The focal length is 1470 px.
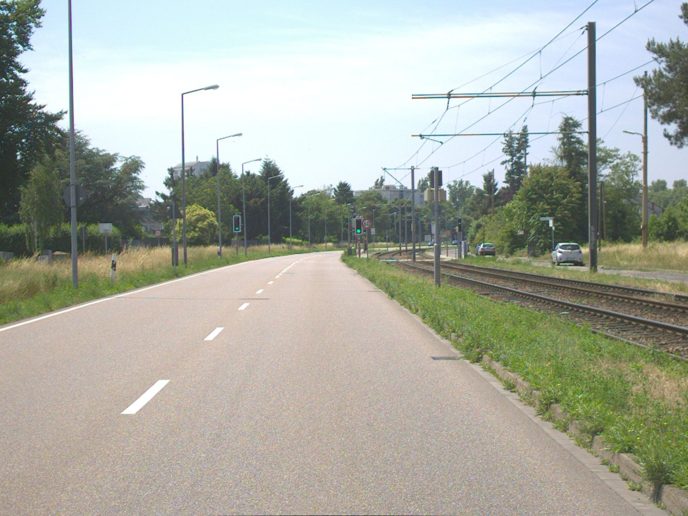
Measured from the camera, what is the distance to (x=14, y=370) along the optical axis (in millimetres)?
15905

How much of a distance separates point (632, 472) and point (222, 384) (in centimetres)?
627

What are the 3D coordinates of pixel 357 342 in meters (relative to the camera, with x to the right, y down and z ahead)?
(0.19, 1.14, 20.04)

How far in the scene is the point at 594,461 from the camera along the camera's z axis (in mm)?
9822

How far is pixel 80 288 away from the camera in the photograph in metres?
34.2

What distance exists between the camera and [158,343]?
781 inches

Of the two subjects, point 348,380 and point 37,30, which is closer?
point 348,380

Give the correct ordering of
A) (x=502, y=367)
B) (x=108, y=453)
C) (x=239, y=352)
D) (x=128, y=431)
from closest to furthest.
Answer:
(x=108, y=453) → (x=128, y=431) → (x=502, y=367) → (x=239, y=352)

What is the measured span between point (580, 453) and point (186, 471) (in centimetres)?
277

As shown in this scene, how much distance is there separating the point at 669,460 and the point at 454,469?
5.45 ft

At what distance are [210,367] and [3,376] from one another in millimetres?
2290

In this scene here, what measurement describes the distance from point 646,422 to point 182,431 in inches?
137

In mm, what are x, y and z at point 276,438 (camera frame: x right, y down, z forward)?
(-499, 1318, 10834)

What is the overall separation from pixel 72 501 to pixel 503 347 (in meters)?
9.60

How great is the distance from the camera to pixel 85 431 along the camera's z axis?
11.1m

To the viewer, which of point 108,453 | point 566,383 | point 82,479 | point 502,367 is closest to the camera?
point 82,479

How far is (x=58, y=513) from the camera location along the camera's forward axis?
784cm

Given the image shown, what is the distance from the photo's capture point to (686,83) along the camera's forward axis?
4891 cm

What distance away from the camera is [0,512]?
7.80 m

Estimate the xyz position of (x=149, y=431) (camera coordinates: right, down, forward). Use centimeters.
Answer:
(-146, 130, 1107)

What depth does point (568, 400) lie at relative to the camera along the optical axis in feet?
40.3

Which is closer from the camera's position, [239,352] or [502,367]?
[502,367]
